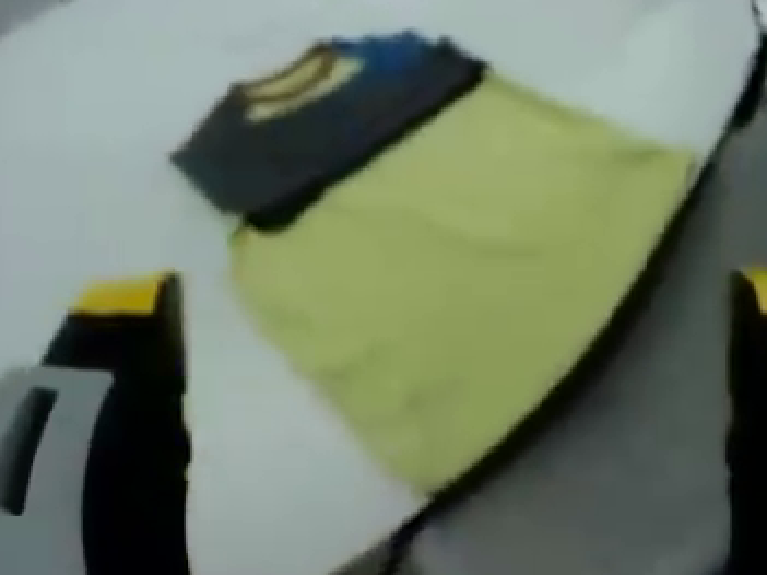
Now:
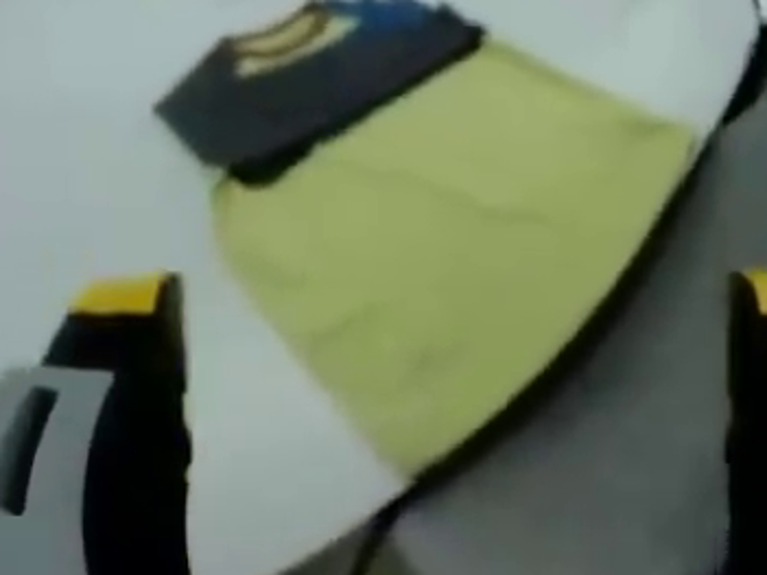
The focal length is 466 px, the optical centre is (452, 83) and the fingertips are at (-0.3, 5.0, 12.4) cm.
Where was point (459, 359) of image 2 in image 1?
[466, 389]
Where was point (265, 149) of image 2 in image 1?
[277, 196]
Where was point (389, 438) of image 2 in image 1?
[402, 463]
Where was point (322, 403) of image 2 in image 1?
[334, 433]
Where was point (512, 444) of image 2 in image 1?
[524, 463]
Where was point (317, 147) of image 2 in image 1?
[327, 191]
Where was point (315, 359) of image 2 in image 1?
[326, 395]
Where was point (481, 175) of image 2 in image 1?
[483, 213]
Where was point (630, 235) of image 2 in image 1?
[627, 266]
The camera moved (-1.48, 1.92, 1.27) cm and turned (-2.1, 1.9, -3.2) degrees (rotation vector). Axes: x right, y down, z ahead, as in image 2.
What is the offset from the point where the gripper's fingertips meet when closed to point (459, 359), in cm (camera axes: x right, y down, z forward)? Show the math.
In image 1: (466, 389)
Lens distortion: too large to triangulate
Depth by eye ≈ 23.4 cm
Right of the camera ≈ 0.4 cm
Down from the camera ≈ 15.8 cm
From the fingertips = (right, down, depth) − fingertips = (0.4, 15.8, 23.4) − (-0.3, 5.0, 12.4) = (0.7, 10.8, 11.0) cm
Would closing now pinch that exact spot? no
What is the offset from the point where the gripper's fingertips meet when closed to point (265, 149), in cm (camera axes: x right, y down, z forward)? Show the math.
In image 1: (277, 196)
Lens distortion: too large to triangulate
Depth by eye ≈ 34.3 cm
Right of the camera ≈ -14.7 cm
Down from the camera ≈ 5.2 cm
From the fingertips = (right, down, depth) − fingertips = (-14.7, 5.2, 34.3) − (-0.3, 5.0, 12.4) = (-14.4, 0.2, 21.9) cm
Would closing now pinch that exact spot? no
